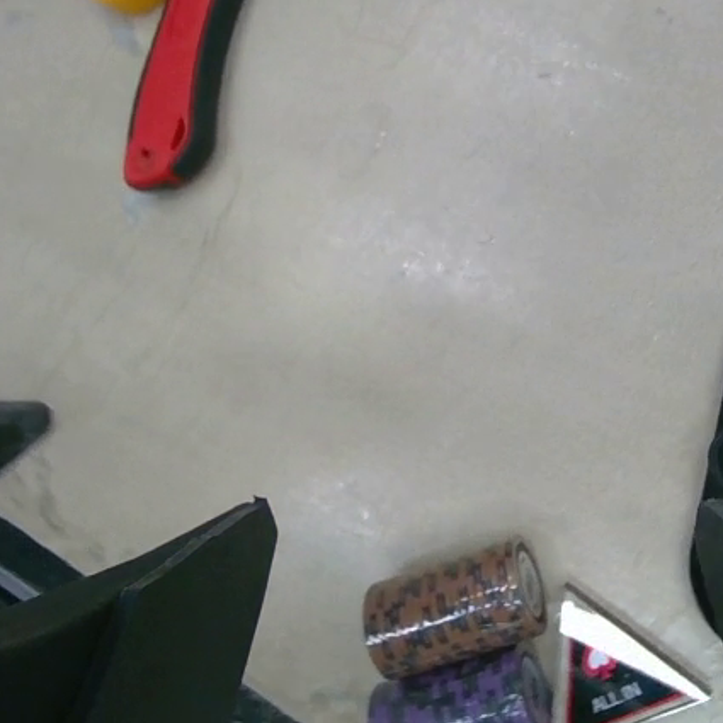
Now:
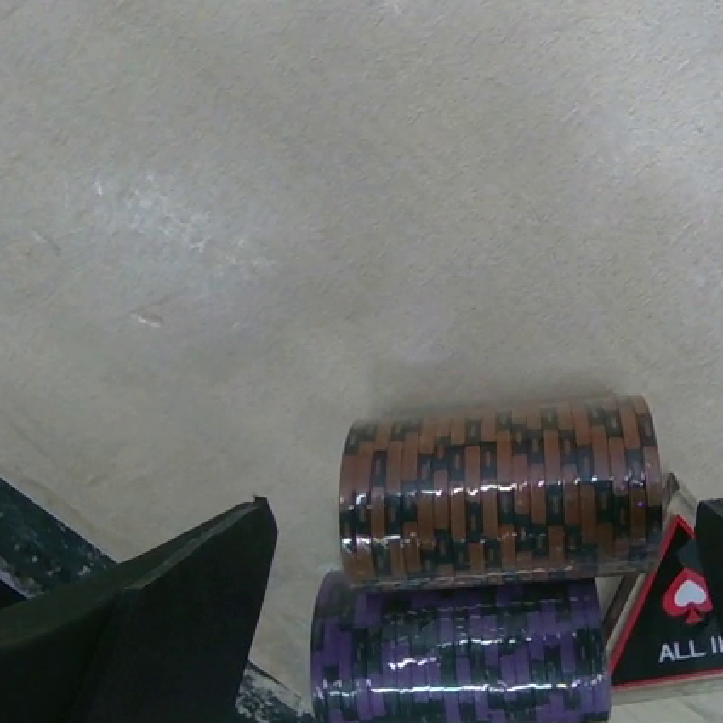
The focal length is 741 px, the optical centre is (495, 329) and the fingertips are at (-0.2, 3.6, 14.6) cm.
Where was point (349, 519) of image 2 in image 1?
[370, 631]
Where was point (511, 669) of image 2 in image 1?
[472, 708]
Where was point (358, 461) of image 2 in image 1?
[372, 598]
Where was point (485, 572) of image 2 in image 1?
[443, 648]
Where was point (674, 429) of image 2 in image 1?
[558, 550]
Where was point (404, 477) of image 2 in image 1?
[392, 601]
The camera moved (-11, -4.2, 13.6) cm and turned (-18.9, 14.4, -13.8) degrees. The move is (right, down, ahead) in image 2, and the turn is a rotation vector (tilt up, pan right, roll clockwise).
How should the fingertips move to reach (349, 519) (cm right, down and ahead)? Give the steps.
In image 1: (370, 631)
Lens distortion: small
Without the rotation = (370, 631) rotated by (18.9, -14.4, 13.8) degrees = (140, 325)
Shift in x = 140 − 349 = -209 px
Pixels from centre = 140 − 495 = -355 px
Depth = (focal length × move right − pixels from centre × move ahead) / shift = (741 × (-11) − (-355) × 13.6) / (-209) = (-8151 − (-4828)) / (-209) = -3323 / (-209) = 15.9 cm
Right of the camera = (x − centre x) × depth / focal length = (349 − 495) × 15.9 / 741 = -3.1 cm
Down from the camera = (y − centre y) × depth / focal length = (519 − 329) × 15.9 / 741 = 4.1 cm
From the fingertips = (right, down, depth) − fingertips = (-3.1, 4.1, 15.9) − (-0.2, 3.6, 14.6) = (-2.9, 0.5, 1.3) cm
Between the fingers? maybe
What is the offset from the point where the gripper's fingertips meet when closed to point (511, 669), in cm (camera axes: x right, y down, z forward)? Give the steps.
In image 1: (472, 708)
Lens distortion: small
Without the rotation = (472, 708) rotated by (18.9, -14.4, 13.8) degrees = (234, 411)
Shift in x = 234 − 511 = -277 px
Pixels from centre = 234 − 495 = -261 px
Depth = (focal length × move right − pixels from centre × move ahead) / shift = (741 × (-11) − (-261) × 13.6) / (-277) = (-8151 − (-3549.6)) / (-277) = -4601.4 / (-277) = 16.6 cm
Right of the camera = (x − centre x) × depth / focal length = (511 − 495) × 16.6 / 741 = 0.4 cm
Down from the camera = (y − centre y) × depth / focal length = (669 − 329) × 16.6 / 741 = 7.6 cm
From the fingertips = (right, down, depth) − fingertips = (0.4, 7.6, 16.6) − (-0.2, 3.6, 14.6) = (0.6, 4.0, 2.0) cm
Between the fingers? no
